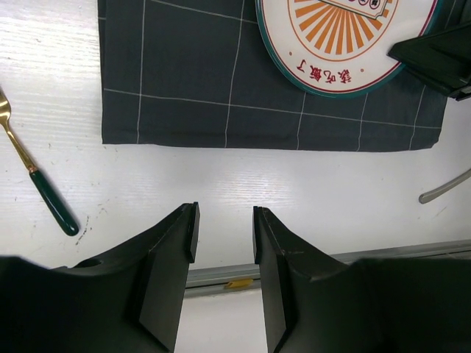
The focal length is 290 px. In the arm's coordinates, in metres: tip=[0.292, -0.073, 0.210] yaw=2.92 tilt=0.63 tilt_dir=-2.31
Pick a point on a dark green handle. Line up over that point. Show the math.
Dark green handle: at (61, 213)
Spot straight below the gripper: (171, 138)
Error right in the image ≈ -0.124 m
Error up in the image ≈ -0.075 m
Image right, in the arm's axes = (cos(yaw), sin(yaw)) = (cos(2.92), sin(2.92)) = (-0.976, 0.220)
Image up, in the arm's axes = (-sin(yaw), cos(yaw)) = (-0.220, -0.976)
Move = error right × image right + error up × image up = -0.124 × (-0.976, 0.220) + (-0.075) × (-0.220, -0.976) = (0.138, 0.046) m
Target = tip + move = (0.292, -0.073) + (0.138, 0.046) = (0.430, -0.027) m
Distance to move = √(0.138² + 0.046²) = 0.145 m
Lined up to begin with (within 0.02 m)? 0.145 ≥ 0.02, so no
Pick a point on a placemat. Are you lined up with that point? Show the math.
Placemat: at (192, 79)
Spot straight below the gripper: (171, 138)
Error right in the image ≈ 0.026 m
Error up in the image ≈ 0.063 m
Image right, in the arm's axes = (cos(yaw), sin(yaw)) = (cos(2.92), sin(2.92)) = (-0.976, 0.220)
Image up, in the arm's axes = (-sin(yaw), cos(yaw)) = (-0.220, -0.976)
Move = error right × image right + error up × image up = 0.026 × (-0.976, 0.220) + 0.063 × (-0.220, -0.976) = (-0.039, -0.056) m
Target = tip + move = (0.292, -0.073) + (-0.039, -0.056) = (0.253, -0.129) m
Distance to move = √((-0.039)² + (-0.056)²) = 0.068 m
Lined up (within 0.02 m)? 0.068 ≥ 0.02, so no
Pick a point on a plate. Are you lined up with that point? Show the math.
Plate: at (329, 45)
Spot straight below the gripper: (171, 138)
Error right in the image ≈ 0.166 m
Error up in the image ≈ 0.098 m
Image right, in the arm's axes = (cos(yaw), sin(yaw)) = (cos(2.92), sin(2.92)) = (-0.976, 0.220)
Image up, in the arm's axes = (-sin(yaw), cos(yaw)) = (-0.220, -0.976)
Move = error right × image right + error up × image up = 0.166 × (-0.976, 0.220) + 0.098 × (-0.220, -0.976) = (-0.184, -0.059) m
Target = tip + move = (0.292, -0.073) + (-0.184, -0.059) = (0.108, -0.132) m
Distance to move = √((-0.184)² + (-0.059)²) = 0.193 m
Lined up (within 0.02 m)? 0.193 ≥ 0.02, so no
